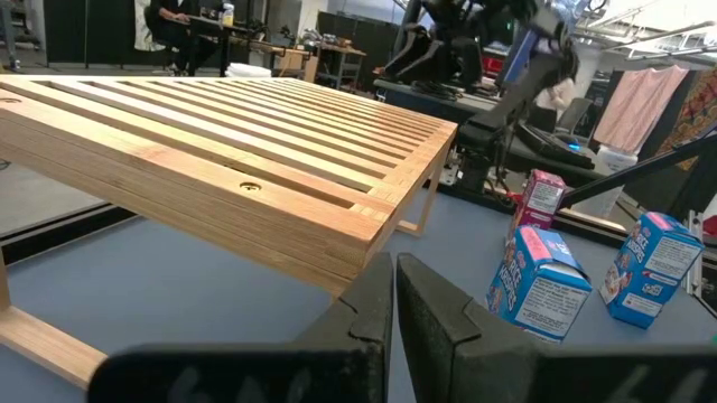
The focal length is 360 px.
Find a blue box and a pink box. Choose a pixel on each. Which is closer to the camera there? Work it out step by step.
Blue box: pixel (541, 287), depth ~ 24.8 cm
Pink box: pixel (543, 191), depth ~ 49.5 cm
Compare the depths: 24.8 < 49.5
Closer to the camera: blue box
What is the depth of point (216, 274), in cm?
35.6
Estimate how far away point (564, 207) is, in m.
0.69
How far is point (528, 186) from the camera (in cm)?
53.6
